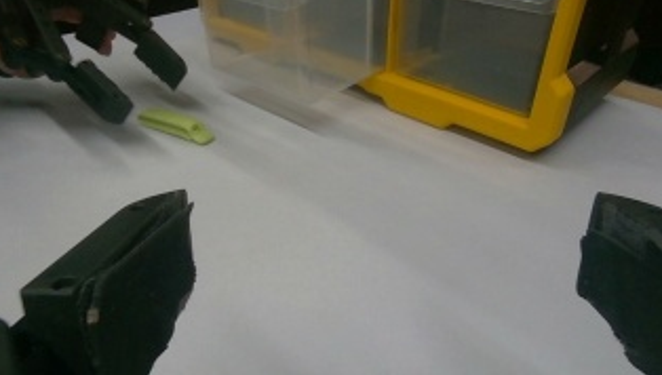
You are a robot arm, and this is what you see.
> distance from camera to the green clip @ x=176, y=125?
32.6 cm
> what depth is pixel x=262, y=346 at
18.6 cm
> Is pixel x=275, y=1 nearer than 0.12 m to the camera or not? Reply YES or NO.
NO
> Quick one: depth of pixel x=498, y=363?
17.8 cm
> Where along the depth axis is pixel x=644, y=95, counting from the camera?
38.1 cm
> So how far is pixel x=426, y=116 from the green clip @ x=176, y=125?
18.2 cm
